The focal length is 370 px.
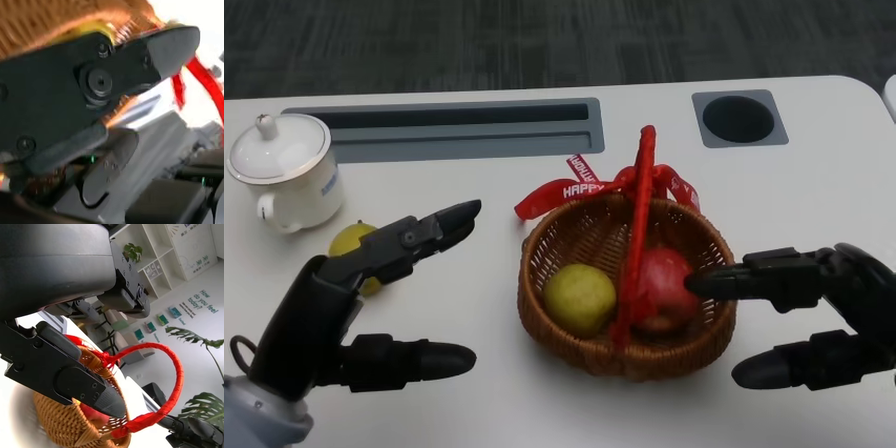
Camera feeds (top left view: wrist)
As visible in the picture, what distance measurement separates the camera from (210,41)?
67.6cm

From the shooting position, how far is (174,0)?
1.551ft

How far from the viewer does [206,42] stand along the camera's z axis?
669 millimetres

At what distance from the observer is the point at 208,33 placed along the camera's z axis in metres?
0.644
